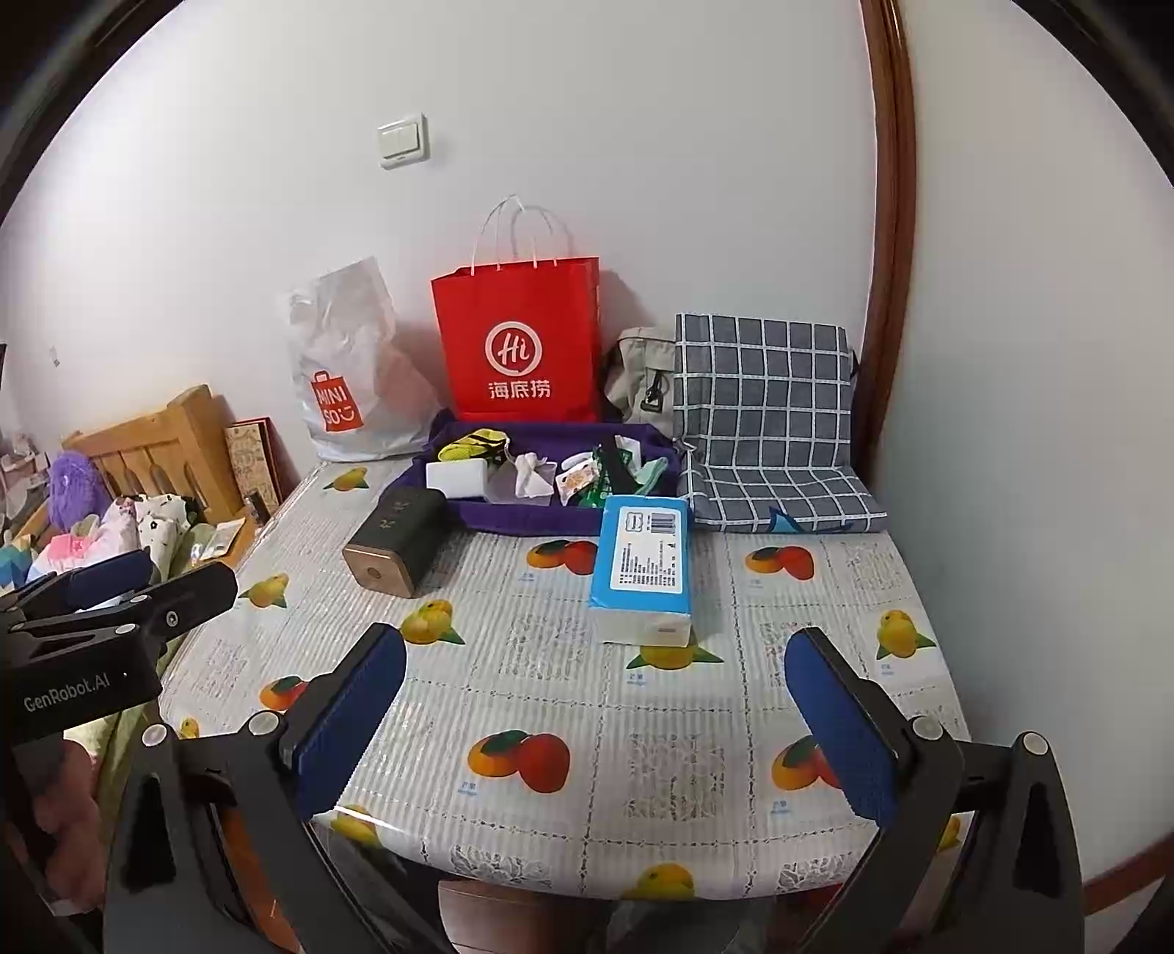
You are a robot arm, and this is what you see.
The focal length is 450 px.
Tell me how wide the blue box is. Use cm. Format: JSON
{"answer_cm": 8.6}
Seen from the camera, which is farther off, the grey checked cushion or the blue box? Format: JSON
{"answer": "grey checked cushion"}
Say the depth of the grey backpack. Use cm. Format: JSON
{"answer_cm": 64.9}
